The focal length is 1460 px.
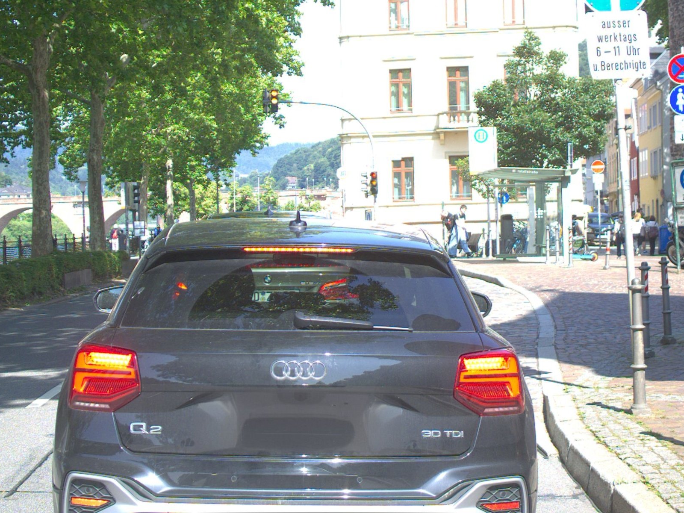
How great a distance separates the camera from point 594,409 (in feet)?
33.5

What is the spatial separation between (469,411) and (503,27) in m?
64.6

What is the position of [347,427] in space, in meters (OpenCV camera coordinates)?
(0.02, 0.58, 5.04)

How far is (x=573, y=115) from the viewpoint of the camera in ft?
141

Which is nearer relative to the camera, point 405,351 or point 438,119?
point 405,351

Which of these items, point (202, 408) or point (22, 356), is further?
point (22, 356)

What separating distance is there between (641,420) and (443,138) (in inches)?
2349

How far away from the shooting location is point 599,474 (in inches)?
319

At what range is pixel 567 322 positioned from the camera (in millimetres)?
19302

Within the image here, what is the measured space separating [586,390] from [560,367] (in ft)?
6.33

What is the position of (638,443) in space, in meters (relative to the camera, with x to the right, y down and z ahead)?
(1.75, 1.10, 8.72)

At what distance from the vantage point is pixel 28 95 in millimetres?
40432

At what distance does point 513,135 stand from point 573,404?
33415 millimetres

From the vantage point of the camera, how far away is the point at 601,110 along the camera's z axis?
43.4 metres

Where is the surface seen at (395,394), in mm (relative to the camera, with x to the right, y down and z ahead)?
(177, 453, 4844)

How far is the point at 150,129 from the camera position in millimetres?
70859

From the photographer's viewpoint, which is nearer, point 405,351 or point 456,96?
point 405,351

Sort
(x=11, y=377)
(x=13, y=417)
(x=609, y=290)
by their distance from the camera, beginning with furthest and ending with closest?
(x=609, y=290) → (x=11, y=377) → (x=13, y=417)

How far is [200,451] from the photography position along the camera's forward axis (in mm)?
4967

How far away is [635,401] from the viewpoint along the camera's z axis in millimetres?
10458

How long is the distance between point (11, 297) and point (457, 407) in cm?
2563

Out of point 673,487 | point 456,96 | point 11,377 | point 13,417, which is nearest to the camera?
point 673,487

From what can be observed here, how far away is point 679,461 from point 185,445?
3967mm
